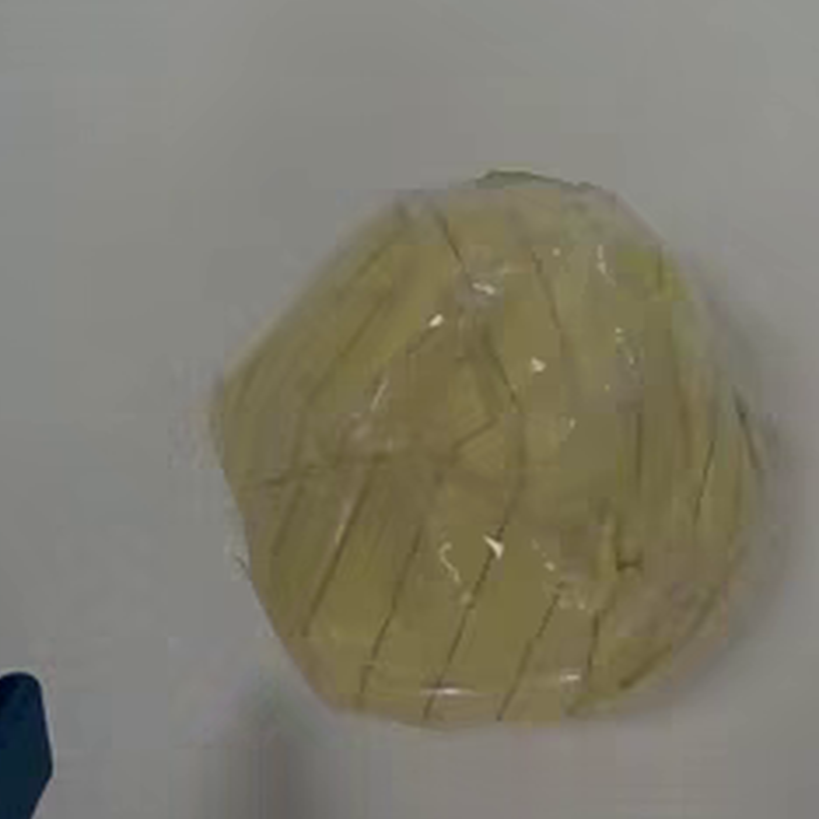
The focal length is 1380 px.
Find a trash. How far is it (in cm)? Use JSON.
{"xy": [498, 456], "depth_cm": 14.2}
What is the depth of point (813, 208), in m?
0.216
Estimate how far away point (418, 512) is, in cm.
14.6
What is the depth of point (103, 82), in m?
0.221
